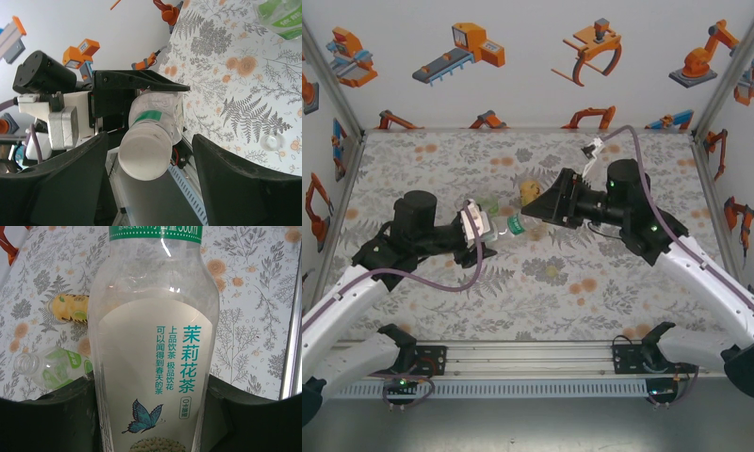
Of the two, the point at (x=29, y=307) and the green-tinted bottle at (x=56, y=367), the one nearest the camera is the green-tinted bottle at (x=56, y=367).
Seen from the camera, the yellow bottle at (x=71, y=307) lies at a depth of 37 centimetres.
Between the point at (x=30, y=340) and the point at (x=289, y=358), the one that lies farther from the camera is the point at (x=30, y=340).
As the crow flies, the point at (x=146, y=377) to the green-tinted bottle at (x=56, y=367) is 24 centimetres.
